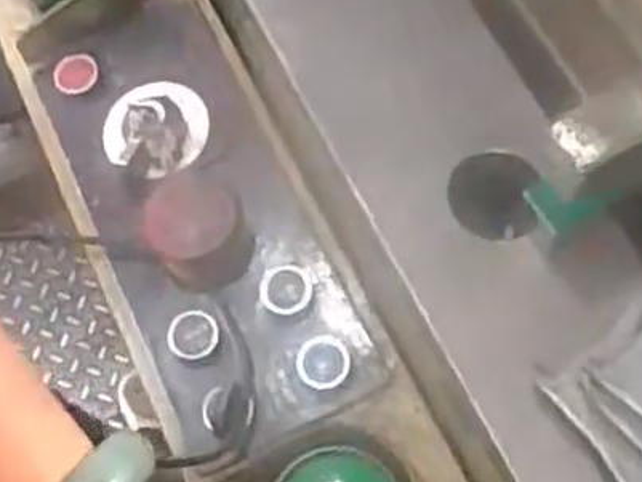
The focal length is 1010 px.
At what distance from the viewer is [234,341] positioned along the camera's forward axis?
23.50 inches

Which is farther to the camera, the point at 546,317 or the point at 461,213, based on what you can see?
the point at 461,213

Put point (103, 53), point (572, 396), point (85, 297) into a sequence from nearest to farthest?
point (572, 396) < point (85, 297) < point (103, 53)

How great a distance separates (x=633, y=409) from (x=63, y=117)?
418mm

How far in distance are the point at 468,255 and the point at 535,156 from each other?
0.216ft

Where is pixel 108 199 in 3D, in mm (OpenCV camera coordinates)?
(-135, -26, 635)

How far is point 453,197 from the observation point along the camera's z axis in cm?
58.1

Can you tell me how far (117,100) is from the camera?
654 millimetres

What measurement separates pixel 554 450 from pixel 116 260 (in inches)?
11.06

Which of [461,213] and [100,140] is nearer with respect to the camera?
[461,213]

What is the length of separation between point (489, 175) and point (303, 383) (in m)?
0.16

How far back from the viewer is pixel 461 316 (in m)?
0.54

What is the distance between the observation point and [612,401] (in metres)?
0.45

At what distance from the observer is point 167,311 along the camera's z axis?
23.40 inches

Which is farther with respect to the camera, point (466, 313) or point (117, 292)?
point (117, 292)

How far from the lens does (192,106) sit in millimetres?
648

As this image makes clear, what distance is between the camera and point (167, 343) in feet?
1.93

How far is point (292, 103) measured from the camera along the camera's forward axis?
58.8 centimetres

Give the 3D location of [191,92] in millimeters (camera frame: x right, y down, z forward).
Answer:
(-83, -95, 648)

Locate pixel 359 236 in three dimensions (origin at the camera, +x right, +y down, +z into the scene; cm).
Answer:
(2.2, -0.3, 58.9)

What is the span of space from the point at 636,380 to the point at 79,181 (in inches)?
14.56

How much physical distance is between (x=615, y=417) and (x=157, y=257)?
282 mm

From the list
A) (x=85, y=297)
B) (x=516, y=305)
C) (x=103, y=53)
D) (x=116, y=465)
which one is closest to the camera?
(x=116, y=465)
